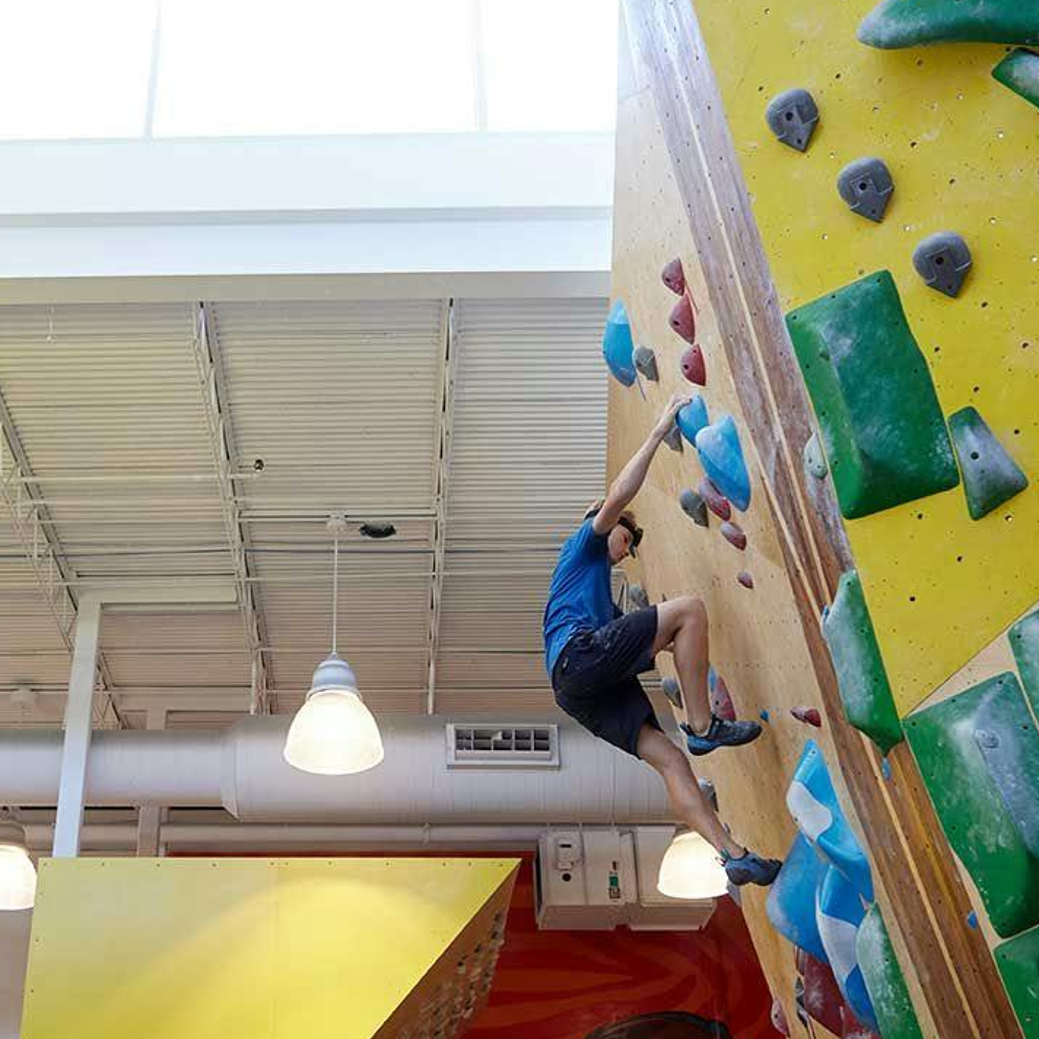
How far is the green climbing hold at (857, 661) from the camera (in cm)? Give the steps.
Edges: (841, 576), (890, 749)
Physical span ~ 30.3 cm
Apparent span = sqrt((890 - 841)**2 + (749 - 576)**2) = 180 px
Focal length ~ 1510 px
Distance from the camera = focal length * physical span / apparent span = 1510 * 30.3 / 180 = 254.2 cm
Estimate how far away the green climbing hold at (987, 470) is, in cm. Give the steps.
Edges: (949, 415), (1007, 503)
Physical span ~ 15.8 cm
Apparent span = sqrt((1007 - 949)**2 + (503 - 415)**2) = 105 px
Distance from the camera = focal length * physical span / apparent span = 1510 * 15.8 / 105 = 227.2 cm
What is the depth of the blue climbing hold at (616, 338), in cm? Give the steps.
Edges: (612, 303), (629, 387)
Physical span ~ 21.1 cm
Apparent span = sqrt((629 - 612)**2 + (387 - 303)**2) = 86 px
Distance from the camera = focal length * physical span / apparent span = 1510 * 21.1 / 86 = 370.5 cm
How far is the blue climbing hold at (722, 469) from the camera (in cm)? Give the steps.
Edges: (715, 415), (743, 511)
Physical span ~ 20.1 cm
Apparent span = sqrt((743 - 715)**2 + (511 - 415)**2) = 100 px
Distance from the camera = focal length * physical span / apparent span = 1510 * 20.1 / 100 = 303.5 cm
